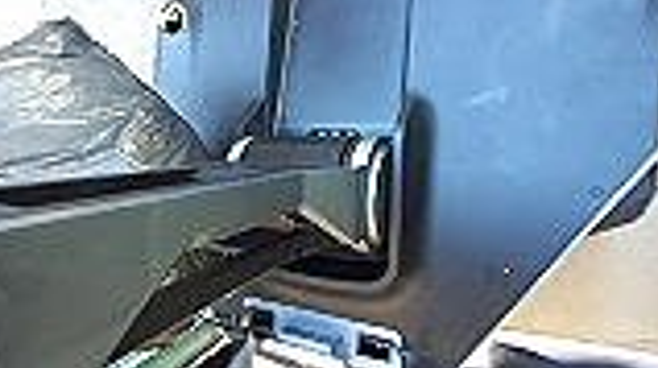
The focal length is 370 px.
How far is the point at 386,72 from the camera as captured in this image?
461 millimetres

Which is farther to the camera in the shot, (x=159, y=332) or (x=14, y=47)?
(x=14, y=47)

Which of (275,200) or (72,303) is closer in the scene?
(72,303)

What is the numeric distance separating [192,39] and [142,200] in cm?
51.0

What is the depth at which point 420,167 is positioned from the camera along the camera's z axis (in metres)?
0.427

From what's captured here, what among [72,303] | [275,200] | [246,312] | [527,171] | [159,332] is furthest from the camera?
[246,312]

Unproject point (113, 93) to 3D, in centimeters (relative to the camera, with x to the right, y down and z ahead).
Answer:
(-18.9, -8.0, 32.5)

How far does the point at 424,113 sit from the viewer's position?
0.430 m

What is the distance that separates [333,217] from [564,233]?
0.238m

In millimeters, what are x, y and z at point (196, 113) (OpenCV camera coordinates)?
(-213, -113, 597)

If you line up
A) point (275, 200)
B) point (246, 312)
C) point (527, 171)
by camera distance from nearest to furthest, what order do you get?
point (275, 200) → point (527, 171) → point (246, 312)

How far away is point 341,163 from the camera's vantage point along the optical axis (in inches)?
14.82

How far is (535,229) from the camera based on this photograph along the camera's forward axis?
0.390 m

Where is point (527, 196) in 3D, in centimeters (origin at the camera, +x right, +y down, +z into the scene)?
(20.6, 1.3, 39.3)

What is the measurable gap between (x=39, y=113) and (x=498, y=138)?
0.426 metres

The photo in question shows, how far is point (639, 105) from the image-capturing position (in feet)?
1.171

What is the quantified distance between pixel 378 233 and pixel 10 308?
311mm

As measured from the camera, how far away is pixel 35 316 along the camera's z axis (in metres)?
0.131

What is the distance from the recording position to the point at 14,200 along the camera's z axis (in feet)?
0.666

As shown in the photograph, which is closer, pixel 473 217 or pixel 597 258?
pixel 473 217

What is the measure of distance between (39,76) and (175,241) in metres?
0.226

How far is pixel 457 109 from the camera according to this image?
0.417 m

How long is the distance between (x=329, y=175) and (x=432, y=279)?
0.188 metres
